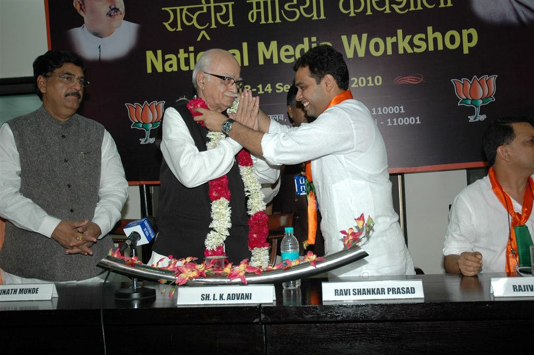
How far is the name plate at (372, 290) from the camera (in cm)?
171.5
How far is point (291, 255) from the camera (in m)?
2.191
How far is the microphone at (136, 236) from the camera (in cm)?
198.4
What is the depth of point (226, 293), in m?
1.749
